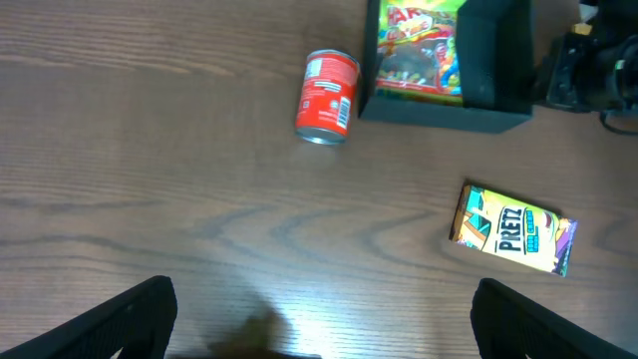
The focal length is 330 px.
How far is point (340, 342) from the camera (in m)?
0.42
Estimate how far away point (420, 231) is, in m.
0.44
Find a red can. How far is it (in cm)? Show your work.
Location: (331, 78)
Opposite edges: (302, 92), (353, 101)
Apparent size = sqrt((353 - 302)^2 + (101 - 92)^2) = 52 px
Physical size ≈ 6.4 cm
Distance = focal length * physical size / apparent size = 330 * 6.4 / 52 = 40.6 cm
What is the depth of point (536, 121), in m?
0.47
